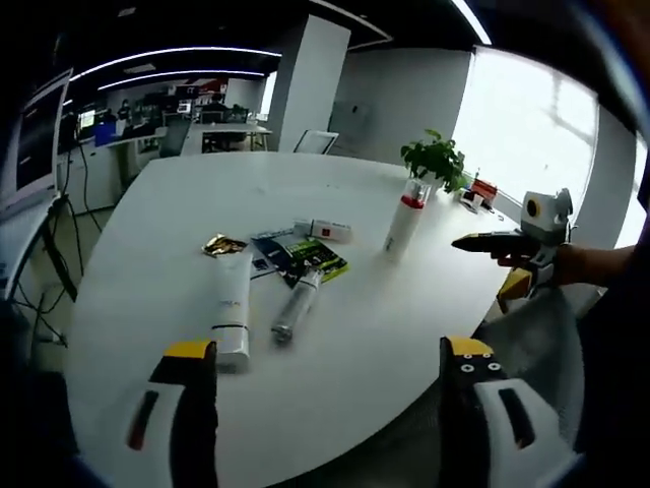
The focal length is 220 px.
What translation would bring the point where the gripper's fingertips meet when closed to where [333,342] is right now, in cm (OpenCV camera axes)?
(0.8, 7.1, 12.1)

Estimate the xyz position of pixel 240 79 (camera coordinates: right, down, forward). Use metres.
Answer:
(-2.396, -4.401, 4.161)

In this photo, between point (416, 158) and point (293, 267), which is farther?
point (416, 158)

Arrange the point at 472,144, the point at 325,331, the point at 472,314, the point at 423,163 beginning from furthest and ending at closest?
the point at 472,144
the point at 423,163
the point at 472,314
the point at 325,331

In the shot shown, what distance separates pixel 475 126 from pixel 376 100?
1641mm

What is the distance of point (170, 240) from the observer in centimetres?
32.5

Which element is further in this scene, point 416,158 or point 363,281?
point 416,158

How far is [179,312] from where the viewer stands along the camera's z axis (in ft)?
0.714

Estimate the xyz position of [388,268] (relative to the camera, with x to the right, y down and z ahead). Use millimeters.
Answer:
(114, 49, 397)

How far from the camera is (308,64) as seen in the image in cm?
212.5

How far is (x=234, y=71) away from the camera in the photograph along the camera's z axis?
3.866 metres

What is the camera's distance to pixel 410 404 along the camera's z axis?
181 mm

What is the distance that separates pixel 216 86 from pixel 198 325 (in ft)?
19.347

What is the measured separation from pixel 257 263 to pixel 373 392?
253mm

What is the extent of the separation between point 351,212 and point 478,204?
1124mm

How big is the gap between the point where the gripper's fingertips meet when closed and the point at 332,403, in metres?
0.126

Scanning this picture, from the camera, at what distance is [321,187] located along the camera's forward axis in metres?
0.716

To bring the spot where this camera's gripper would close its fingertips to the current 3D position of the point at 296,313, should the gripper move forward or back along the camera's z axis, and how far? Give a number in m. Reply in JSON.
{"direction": "forward", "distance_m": 0.113}

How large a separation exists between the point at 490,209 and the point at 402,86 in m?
2.283

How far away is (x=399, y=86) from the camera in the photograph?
7.924 feet

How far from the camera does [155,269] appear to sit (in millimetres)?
260

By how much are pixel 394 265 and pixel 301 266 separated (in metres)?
0.188

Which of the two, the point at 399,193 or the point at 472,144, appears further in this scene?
the point at 472,144

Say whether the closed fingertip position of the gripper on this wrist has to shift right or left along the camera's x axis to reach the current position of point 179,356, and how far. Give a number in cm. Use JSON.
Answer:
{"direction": "left", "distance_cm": 6.8}

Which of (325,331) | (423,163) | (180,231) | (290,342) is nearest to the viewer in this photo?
(290,342)

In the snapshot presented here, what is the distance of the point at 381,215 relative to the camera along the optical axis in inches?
24.36

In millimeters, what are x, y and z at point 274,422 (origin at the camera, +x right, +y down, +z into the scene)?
(-52, 171, 146)
